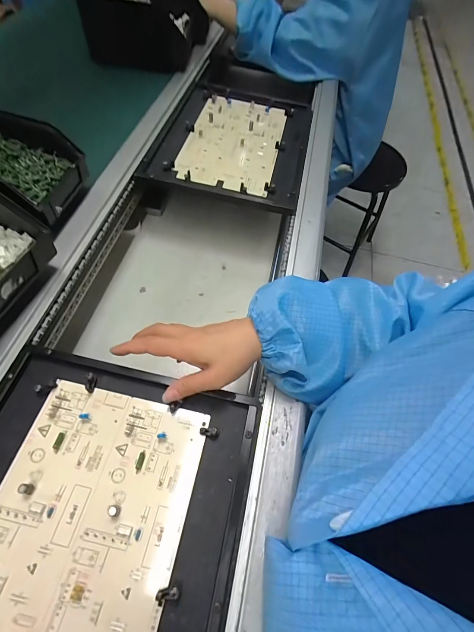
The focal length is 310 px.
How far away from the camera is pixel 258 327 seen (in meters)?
0.31

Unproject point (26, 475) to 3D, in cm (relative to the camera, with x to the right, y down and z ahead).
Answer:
(-19.8, 15.1, 29.4)

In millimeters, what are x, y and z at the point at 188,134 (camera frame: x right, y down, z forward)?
(-90, -338, 578)

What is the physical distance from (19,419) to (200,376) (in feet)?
0.63

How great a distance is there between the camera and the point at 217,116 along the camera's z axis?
24.25 inches

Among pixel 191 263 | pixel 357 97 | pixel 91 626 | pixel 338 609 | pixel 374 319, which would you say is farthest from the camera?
pixel 357 97

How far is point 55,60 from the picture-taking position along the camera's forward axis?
71.4 centimetres

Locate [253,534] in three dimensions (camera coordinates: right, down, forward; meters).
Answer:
(0.015, 0.198, 0.282)

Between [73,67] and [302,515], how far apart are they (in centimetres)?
95.7

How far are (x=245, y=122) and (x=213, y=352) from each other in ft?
1.71

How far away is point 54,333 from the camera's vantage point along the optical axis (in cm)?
40.1

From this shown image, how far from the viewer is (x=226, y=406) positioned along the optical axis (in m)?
0.34

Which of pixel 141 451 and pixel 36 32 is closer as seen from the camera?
pixel 141 451

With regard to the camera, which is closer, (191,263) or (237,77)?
(191,263)

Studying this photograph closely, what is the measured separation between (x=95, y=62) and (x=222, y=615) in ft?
3.08

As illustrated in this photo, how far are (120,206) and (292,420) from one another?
0.40 m

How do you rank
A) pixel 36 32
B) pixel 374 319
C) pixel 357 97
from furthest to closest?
1. pixel 357 97
2. pixel 36 32
3. pixel 374 319

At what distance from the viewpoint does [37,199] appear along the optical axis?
1.346ft

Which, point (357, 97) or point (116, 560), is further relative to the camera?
point (357, 97)

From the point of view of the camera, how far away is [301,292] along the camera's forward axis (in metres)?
0.32

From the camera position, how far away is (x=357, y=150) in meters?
0.91

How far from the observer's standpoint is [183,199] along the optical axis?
0.54m

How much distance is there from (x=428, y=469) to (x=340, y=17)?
789 mm
